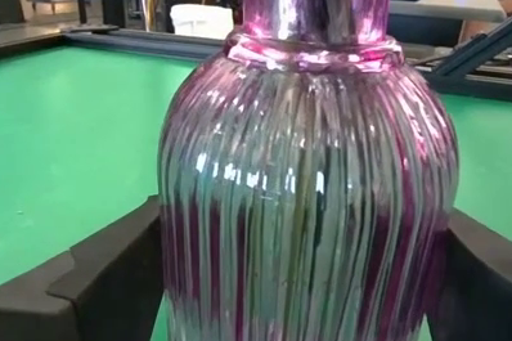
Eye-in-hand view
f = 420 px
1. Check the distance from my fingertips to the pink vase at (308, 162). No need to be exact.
Something like 4 centimetres.
